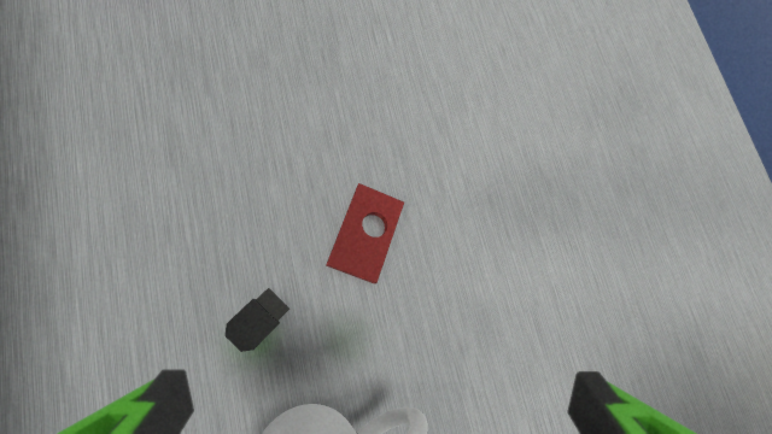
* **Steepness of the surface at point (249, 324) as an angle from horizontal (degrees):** 0 degrees
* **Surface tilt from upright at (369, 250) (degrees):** 90 degrees
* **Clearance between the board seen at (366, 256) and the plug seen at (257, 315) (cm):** 3.9 cm
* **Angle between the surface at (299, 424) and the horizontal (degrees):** 89 degrees
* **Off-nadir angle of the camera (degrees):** 20 degrees
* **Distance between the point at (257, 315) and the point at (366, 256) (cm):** 8.5 cm
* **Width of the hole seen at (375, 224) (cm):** 2.0 cm
